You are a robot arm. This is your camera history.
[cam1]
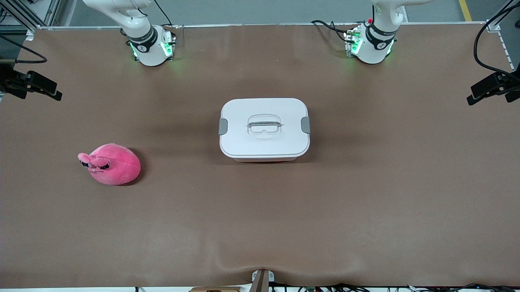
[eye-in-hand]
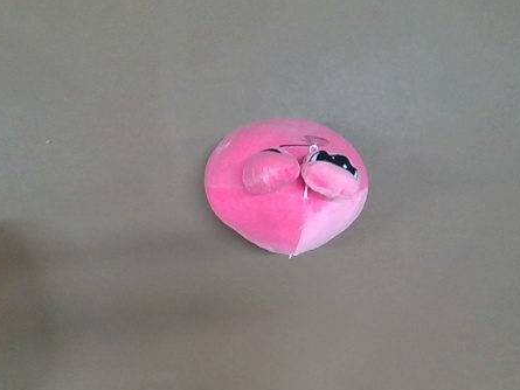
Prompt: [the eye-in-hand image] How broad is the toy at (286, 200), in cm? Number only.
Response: 17.0

